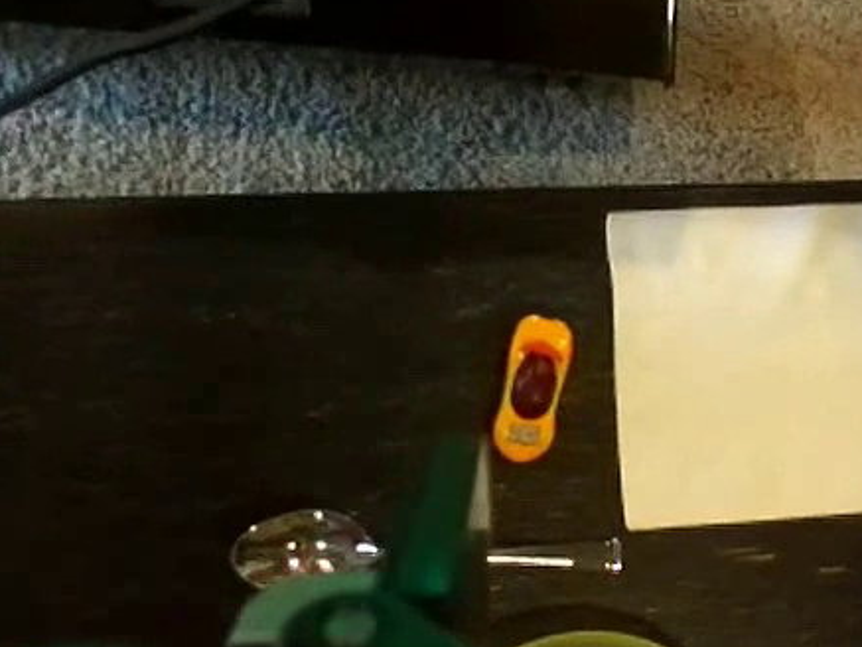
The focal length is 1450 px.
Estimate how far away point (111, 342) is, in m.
0.707
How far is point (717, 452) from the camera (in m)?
0.761
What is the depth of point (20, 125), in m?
1.101
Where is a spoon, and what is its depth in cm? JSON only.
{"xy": [304, 543], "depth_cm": 71.4}
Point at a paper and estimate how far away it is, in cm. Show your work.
Position in the image: (768, 409)
Edge pixels: (758, 208), (773, 517)
Size in pixels = √((773 − 758)² + (517 − 208)²) = 309 px
Actual size ≈ 16.4 cm
Distance = focal length × actual size / size in pixels = 1450 × 16.4 / 309 = 77.0 cm
